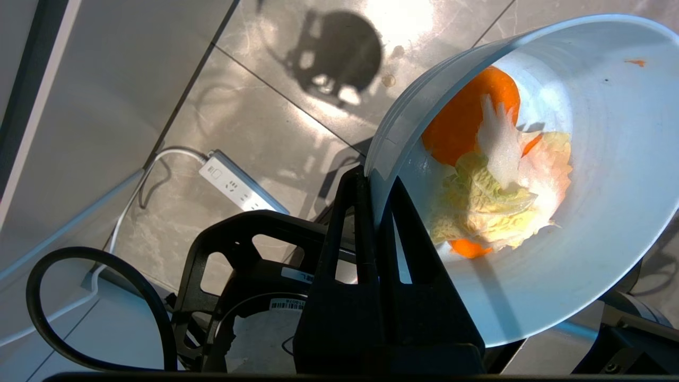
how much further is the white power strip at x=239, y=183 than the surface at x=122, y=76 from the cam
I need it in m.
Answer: About 0.357 meters.
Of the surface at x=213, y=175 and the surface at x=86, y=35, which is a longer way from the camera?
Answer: The surface at x=213, y=175 is deeper.
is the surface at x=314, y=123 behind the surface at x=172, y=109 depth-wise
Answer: Yep.
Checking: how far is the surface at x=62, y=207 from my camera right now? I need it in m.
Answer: Around 0.428 meters.
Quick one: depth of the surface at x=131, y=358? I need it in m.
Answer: It's roughly 0.741 meters from the lens.
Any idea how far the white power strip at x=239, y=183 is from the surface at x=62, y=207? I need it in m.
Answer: My estimate is 0.320 meters.
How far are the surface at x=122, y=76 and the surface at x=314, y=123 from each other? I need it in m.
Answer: My estimate is 0.372 meters.
